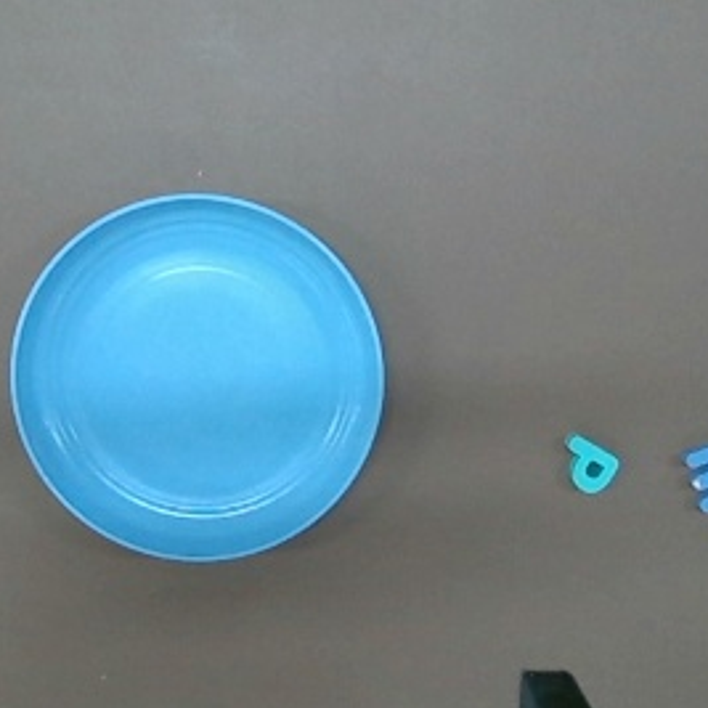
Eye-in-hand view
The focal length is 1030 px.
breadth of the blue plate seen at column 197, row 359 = 7.8 in
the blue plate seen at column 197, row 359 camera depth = 22.2 in
